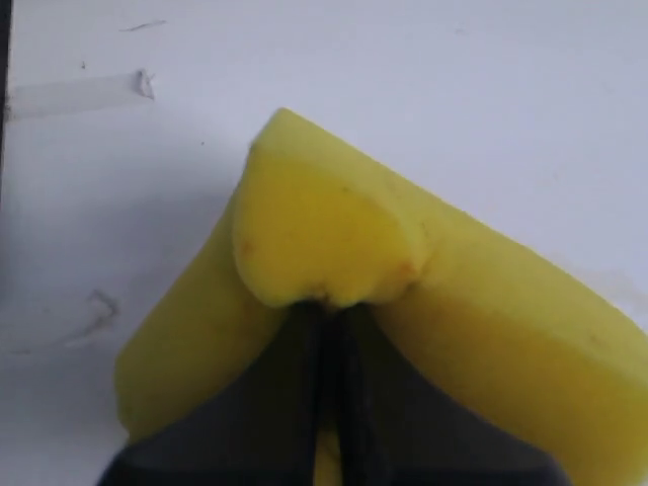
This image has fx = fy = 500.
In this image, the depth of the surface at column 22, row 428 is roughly 16 cm.
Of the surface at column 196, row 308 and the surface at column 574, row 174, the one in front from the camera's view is the surface at column 196, row 308.
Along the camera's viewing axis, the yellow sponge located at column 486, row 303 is 13 cm out.
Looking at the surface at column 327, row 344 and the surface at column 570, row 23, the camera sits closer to the surface at column 327, row 344.
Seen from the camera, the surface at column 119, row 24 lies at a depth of 24 cm.
